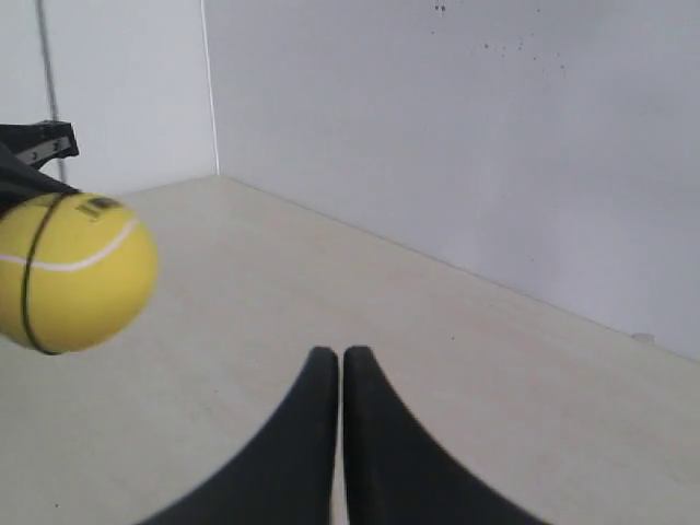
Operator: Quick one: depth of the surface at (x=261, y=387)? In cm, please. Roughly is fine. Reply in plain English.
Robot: The surface at (x=261, y=387) lies at roughly 48 centimeters from the camera.
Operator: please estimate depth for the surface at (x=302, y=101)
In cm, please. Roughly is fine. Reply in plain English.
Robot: From the lens, the surface at (x=302, y=101) is about 81 centimeters away.
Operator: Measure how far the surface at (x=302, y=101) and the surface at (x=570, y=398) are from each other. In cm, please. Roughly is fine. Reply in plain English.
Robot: In the real scene, the surface at (x=302, y=101) and the surface at (x=570, y=398) are separated by 55 centimeters, point to point.
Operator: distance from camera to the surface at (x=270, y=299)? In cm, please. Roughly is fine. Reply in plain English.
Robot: Along the camera's viewing axis, the surface at (x=270, y=299) is 63 centimeters out.
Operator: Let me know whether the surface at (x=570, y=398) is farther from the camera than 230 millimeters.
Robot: Yes.
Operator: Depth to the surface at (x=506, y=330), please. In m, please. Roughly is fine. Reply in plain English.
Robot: Seen from the camera, the surface at (x=506, y=330) lies at a depth of 0.57 meters.
